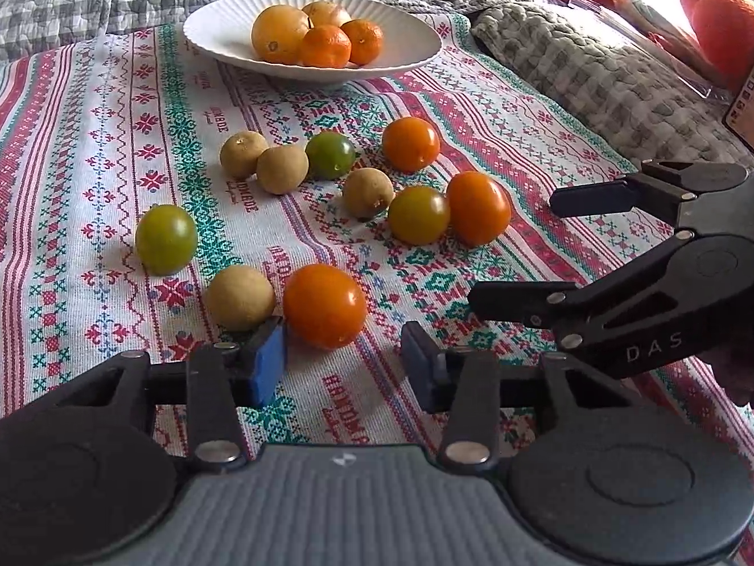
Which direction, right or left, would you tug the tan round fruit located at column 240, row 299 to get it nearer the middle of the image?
right
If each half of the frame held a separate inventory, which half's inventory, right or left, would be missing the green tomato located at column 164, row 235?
right
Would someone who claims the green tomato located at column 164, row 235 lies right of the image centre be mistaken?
yes
